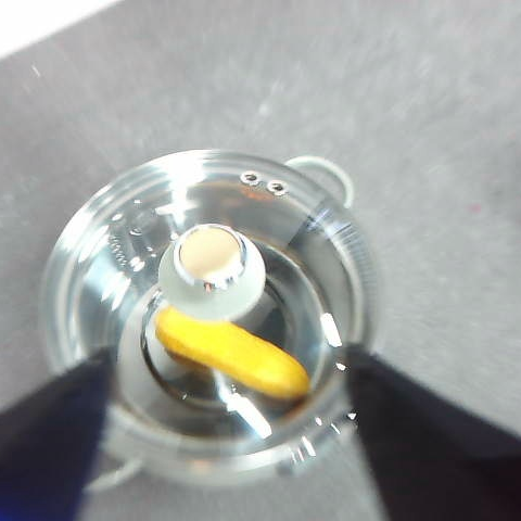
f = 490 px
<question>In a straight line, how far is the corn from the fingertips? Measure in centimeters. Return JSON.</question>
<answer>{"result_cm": 25.8}</answer>
